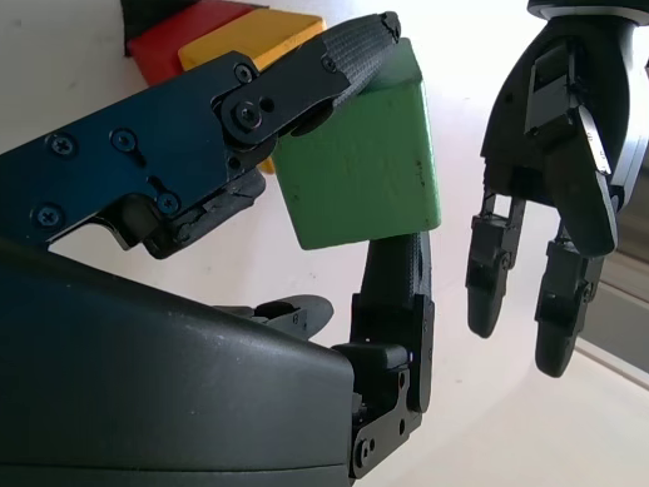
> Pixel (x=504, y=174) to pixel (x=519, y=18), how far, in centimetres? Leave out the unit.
19.5
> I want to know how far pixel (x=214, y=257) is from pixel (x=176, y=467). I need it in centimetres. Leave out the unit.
28.0
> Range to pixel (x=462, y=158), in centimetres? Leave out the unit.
46.3
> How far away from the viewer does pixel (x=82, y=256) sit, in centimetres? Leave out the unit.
27.6
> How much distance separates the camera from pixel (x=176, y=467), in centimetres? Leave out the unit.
6.4
